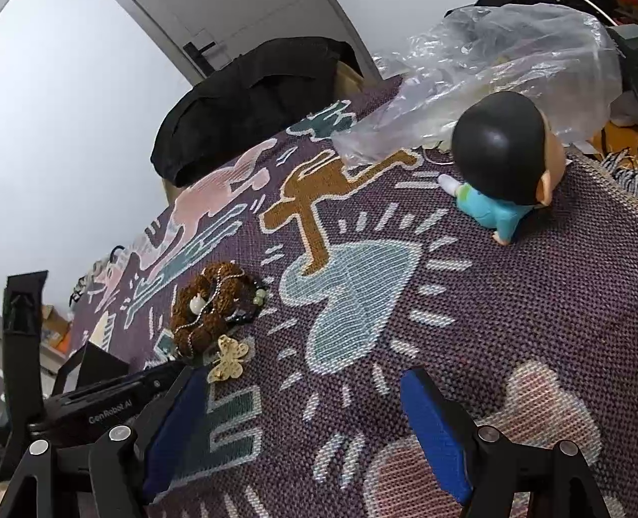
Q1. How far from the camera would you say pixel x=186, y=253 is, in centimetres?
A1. 38.6

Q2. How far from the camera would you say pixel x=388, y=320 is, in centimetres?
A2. 17.7

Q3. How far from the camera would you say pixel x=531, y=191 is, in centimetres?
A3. 12.4

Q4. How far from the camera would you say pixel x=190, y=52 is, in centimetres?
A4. 121.1

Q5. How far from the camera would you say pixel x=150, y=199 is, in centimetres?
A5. 163.3

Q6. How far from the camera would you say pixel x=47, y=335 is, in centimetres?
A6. 177.3

